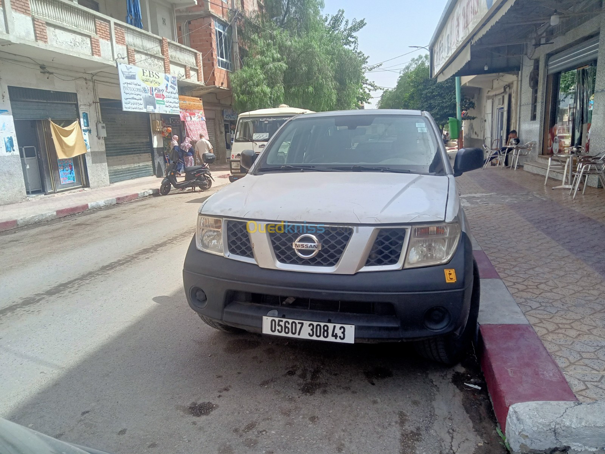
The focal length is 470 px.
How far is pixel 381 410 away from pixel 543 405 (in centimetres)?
84

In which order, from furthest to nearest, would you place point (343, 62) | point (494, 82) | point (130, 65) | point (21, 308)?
point (343, 62), point (494, 82), point (130, 65), point (21, 308)

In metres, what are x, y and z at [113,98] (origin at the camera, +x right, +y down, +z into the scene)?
(-6.99, -4.75, 17.23)

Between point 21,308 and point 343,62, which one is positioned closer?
point 21,308

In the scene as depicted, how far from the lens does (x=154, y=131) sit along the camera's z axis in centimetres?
1948

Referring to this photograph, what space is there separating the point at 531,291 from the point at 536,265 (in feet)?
2.84

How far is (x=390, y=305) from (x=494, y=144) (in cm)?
2136

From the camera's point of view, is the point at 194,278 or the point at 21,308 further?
the point at 21,308

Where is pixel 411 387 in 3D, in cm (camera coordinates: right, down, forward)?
(68, 101, 292)

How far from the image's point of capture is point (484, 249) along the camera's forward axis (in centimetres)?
563

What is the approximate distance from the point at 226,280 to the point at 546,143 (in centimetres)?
1363

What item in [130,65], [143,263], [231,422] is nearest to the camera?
[231,422]

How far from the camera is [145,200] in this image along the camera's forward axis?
1357 centimetres

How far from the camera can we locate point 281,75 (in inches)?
963

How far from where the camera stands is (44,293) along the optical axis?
4996mm

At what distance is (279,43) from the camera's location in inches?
990

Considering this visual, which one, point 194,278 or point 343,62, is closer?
point 194,278

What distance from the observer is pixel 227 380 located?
9.88 ft

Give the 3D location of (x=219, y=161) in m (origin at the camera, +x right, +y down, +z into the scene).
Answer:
(-4.91, -3.84, 27.45)

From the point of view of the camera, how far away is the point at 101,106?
16578 millimetres

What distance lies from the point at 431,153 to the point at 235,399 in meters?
2.37

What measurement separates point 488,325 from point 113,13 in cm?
1943

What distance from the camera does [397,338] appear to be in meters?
2.64
